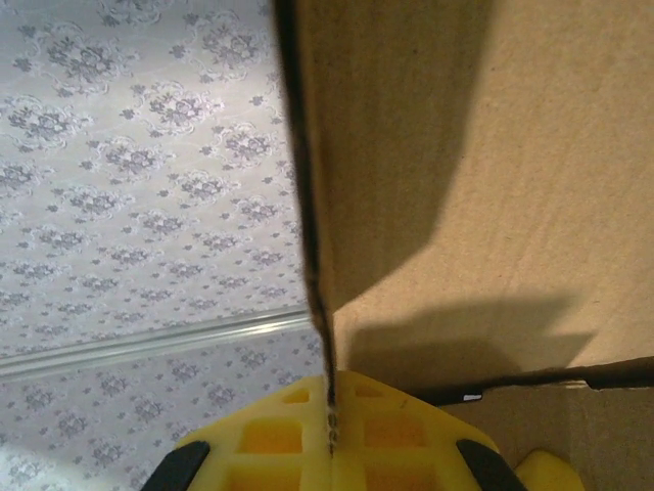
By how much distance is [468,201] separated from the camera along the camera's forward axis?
88 mm

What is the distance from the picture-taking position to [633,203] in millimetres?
93

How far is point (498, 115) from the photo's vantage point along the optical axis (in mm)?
76

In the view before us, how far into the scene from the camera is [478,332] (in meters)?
0.118

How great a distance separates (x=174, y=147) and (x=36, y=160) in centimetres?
14.2

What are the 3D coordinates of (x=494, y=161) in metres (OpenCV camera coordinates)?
(0.034, -0.018, 0.082)

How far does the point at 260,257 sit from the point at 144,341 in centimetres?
31.5

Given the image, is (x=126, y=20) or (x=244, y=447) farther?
(x=126, y=20)

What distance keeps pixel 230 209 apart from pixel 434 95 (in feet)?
1.619

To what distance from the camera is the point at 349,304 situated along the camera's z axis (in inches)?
3.99

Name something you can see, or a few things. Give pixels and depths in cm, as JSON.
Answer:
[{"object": "paper box", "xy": [480, 205], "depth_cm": 8.9}]

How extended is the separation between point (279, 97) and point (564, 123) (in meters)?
0.378

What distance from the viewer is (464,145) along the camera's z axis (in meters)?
0.079

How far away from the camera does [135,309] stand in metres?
0.692

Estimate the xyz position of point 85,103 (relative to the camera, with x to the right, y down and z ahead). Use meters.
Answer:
(-0.235, -0.137, 0.382)

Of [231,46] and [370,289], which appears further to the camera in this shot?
[231,46]

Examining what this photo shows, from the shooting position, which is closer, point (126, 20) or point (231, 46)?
point (126, 20)

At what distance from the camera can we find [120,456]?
26.35 inches
